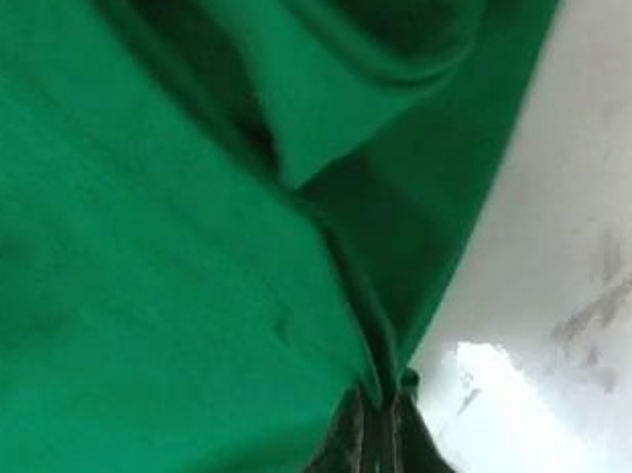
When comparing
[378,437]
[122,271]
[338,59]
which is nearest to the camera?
[378,437]

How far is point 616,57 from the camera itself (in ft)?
0.438

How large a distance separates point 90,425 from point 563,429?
0.110m

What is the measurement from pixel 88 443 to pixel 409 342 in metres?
0.086

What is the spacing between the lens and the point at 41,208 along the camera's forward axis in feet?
0.583

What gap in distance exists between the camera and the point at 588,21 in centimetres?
13.4

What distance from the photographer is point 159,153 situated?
0.535 feet

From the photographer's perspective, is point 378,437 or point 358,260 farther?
point 358,260

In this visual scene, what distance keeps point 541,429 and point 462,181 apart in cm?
5.5

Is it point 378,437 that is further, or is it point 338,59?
point 338,59

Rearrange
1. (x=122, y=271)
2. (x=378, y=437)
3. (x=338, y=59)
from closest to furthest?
(x=378, y=437) → (x=338, y=59) → (x=122, y=271)

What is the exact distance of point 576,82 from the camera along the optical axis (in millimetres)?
137

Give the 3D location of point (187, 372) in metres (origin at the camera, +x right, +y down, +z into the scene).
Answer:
(-0.028, 0.031, 0.178)

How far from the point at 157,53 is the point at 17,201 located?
49 mm

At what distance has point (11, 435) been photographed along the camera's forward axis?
19.8 cm

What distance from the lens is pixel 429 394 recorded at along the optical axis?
0.166 metres

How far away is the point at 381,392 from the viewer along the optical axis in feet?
0.506

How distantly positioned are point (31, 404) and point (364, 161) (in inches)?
4.07

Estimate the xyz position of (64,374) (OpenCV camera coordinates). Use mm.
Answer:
(-59, 33, 189)

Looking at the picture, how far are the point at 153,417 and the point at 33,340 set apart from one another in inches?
1.31

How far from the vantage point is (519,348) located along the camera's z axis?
6.13 inches

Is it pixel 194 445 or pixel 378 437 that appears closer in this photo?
pixel 378 437

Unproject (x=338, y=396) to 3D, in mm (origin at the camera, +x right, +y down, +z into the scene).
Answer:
(5, 34, 166)
